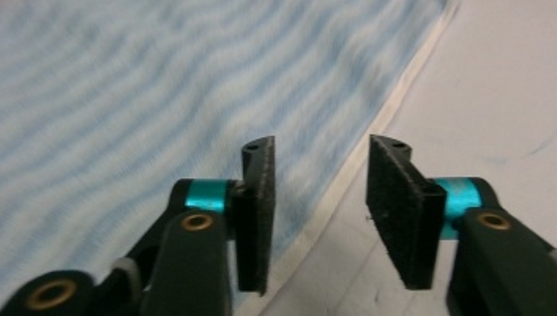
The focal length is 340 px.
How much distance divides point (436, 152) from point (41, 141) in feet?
0.615

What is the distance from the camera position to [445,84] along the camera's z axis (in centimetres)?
17.7

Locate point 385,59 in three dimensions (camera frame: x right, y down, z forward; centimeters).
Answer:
(6.0, -5.6, 19.1)

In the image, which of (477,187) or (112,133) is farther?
(112,133)

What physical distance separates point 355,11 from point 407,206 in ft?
0.586

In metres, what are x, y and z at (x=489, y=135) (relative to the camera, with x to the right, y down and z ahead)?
(0.098, -0.011, 0.156)

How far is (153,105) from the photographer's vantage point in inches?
7.05

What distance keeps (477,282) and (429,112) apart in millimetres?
121

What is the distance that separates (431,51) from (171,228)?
182 millimetres

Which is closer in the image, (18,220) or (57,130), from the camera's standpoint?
(18,220)

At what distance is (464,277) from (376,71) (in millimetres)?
138

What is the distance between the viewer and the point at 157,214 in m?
0.142

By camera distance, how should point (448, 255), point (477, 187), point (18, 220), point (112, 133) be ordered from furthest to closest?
point (112, 133), point (18, 220), point (448, 255), point (477, 187)

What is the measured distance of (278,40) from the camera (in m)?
0.206

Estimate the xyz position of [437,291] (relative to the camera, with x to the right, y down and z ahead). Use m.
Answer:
(0.056, 0.047, 0.119)

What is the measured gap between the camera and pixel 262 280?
7.9cm

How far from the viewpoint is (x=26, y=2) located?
9.73 inches

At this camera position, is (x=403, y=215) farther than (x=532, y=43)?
No

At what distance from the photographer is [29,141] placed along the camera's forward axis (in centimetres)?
16.9

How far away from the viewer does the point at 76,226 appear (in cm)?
14.1

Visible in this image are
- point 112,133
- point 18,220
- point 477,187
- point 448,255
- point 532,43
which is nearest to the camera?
point 477,187

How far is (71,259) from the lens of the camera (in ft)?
0.438

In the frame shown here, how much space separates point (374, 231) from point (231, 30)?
0.150 meters
